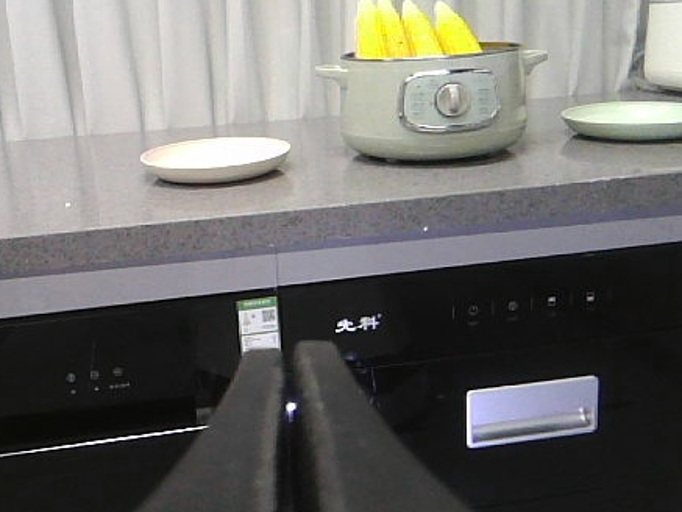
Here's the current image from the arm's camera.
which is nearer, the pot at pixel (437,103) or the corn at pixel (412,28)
pot

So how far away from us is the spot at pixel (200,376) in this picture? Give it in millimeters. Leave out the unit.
860

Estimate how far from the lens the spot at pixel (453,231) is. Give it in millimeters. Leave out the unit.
863

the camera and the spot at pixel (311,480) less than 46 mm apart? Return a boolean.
False

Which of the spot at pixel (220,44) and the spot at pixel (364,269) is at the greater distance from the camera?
spot at pixel (220,44)

